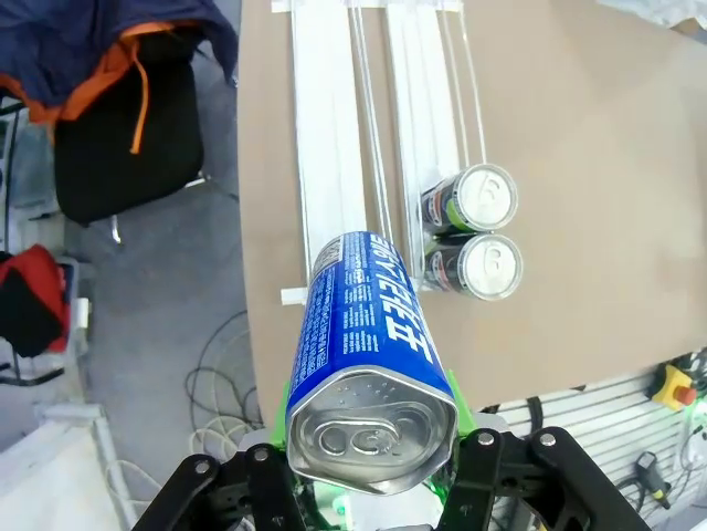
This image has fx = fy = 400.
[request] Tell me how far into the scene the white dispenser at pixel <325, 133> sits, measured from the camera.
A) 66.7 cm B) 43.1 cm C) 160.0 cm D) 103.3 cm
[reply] B
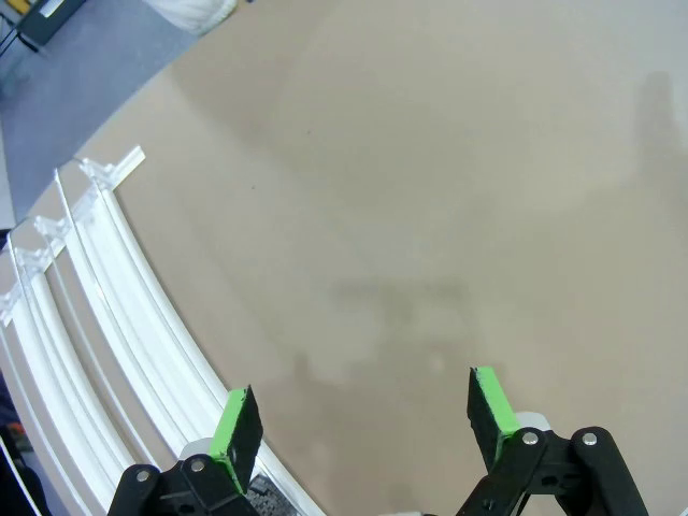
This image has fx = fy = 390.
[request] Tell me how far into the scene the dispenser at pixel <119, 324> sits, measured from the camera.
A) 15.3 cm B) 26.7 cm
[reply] B
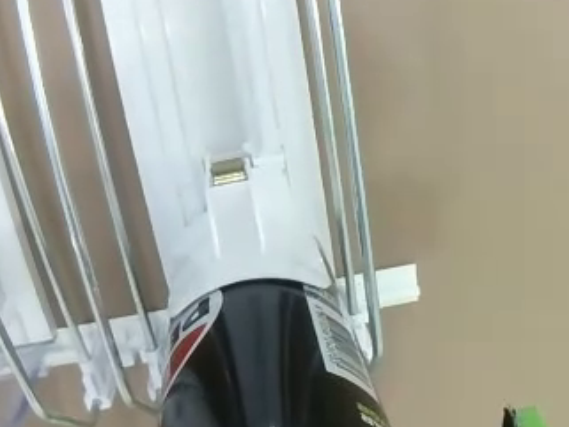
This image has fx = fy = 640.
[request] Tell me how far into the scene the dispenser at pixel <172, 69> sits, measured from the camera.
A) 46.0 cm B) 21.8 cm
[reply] B
